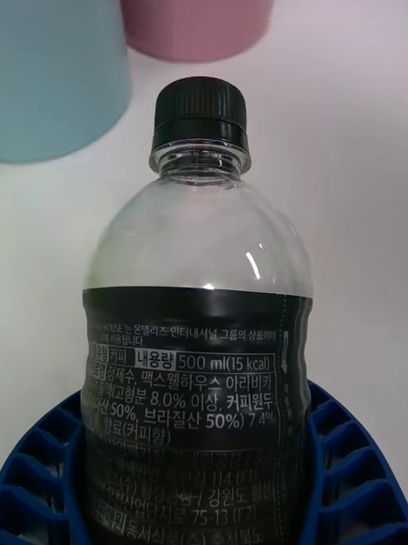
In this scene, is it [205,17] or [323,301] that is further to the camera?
[205,17]

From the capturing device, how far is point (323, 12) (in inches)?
14.69

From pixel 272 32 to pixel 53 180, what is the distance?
266 millimetres

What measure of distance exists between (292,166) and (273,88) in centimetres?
9.5

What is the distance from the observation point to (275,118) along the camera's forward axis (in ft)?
0.960

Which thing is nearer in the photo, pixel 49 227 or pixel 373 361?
pixel 373 361

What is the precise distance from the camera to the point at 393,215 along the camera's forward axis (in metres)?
0.240

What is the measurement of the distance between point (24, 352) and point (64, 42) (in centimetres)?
17.7

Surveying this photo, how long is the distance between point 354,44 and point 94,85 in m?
0.265

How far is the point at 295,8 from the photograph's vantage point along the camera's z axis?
1.236 ft

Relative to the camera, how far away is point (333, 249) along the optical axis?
0.749 feet

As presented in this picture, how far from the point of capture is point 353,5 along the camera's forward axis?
38.0cm

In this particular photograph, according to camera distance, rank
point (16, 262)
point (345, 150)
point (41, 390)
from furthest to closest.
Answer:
point (345, 150) > point (16, 262) > point (41, 390)

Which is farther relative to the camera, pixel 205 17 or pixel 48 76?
pixel 205 17

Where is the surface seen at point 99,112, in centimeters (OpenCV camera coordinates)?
(-7.6, -11.6, 25.5)

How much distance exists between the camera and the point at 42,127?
238 millimetres

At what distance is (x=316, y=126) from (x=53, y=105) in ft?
0.650

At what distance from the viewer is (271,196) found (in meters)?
0.252

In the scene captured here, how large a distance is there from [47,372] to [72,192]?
5.08 inches

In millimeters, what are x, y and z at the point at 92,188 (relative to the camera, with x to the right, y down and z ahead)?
(-81, -61, 257)

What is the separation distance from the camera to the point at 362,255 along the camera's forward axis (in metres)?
0.226

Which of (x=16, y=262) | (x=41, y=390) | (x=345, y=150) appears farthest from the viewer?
(x=345, y=150)

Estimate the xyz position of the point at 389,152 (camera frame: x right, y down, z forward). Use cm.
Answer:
(14.1, -9.1, 27.1)
